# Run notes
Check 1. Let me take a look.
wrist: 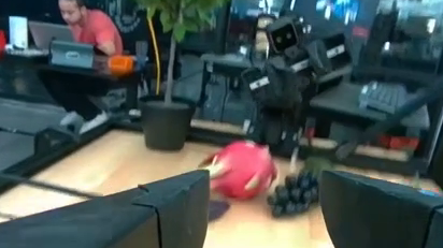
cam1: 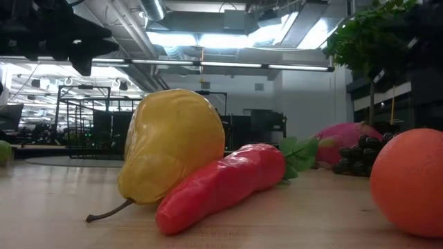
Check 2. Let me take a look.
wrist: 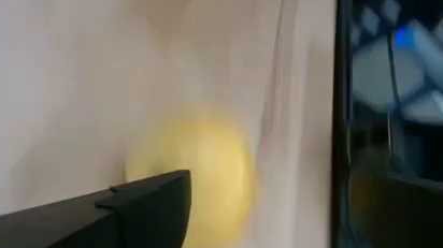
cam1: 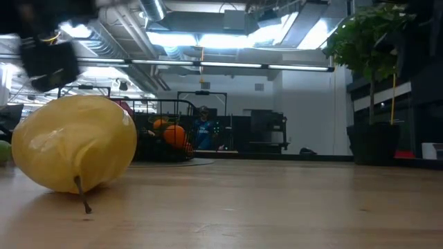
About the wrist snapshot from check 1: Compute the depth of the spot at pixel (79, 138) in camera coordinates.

Around 77.4 centimeters

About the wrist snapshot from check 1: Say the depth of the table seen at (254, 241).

Around 50.0 centimeters

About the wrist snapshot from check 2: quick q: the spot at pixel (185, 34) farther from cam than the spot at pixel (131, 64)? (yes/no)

Yes

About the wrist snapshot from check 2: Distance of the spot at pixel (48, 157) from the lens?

Around 19.4 centimeters

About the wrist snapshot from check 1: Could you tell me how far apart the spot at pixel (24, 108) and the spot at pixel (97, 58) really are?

Around 137.7 centimeters

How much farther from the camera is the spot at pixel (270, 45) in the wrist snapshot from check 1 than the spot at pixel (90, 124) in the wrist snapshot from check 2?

40.4 centimeters

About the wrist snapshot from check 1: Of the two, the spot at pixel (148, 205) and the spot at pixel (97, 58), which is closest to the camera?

The spot at pixel (148, 205)

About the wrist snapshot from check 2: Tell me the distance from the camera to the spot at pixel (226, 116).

Around 29.4 centimeters

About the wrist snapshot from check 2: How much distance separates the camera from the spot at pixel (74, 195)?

Around 19.5 centimeters

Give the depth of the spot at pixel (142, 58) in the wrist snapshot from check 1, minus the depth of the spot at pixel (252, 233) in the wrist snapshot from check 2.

252.5 centimeters

